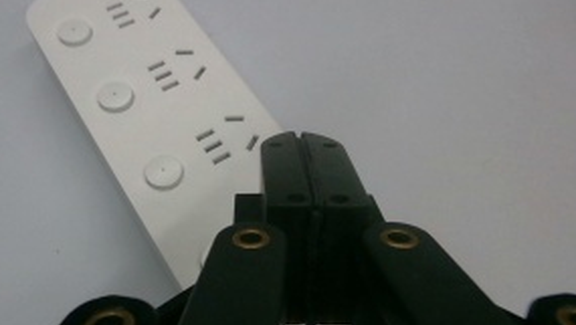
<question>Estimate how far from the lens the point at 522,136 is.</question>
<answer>23.6 centimetres</answer>
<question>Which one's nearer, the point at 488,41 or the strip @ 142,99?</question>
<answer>the strip @ 142,99</answer>
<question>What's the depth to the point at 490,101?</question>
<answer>24.6 centimetres</answer>
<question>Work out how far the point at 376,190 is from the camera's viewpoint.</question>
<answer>21.1 centimetres</answer>
